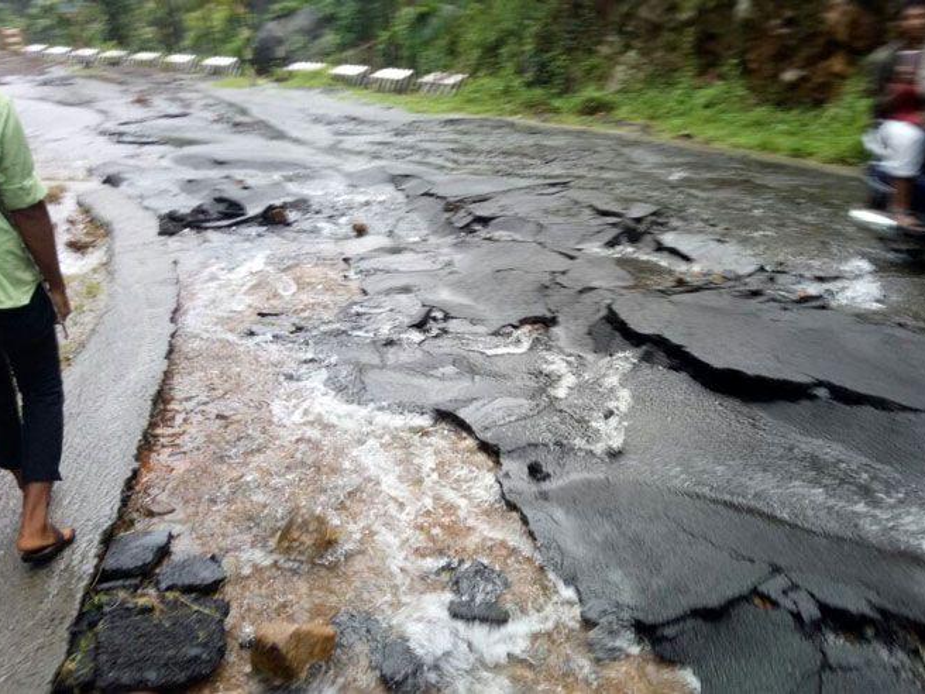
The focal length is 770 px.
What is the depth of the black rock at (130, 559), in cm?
272.7
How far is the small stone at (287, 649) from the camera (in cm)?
224.8
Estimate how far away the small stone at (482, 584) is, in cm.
265.7
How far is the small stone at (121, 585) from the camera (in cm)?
260.7
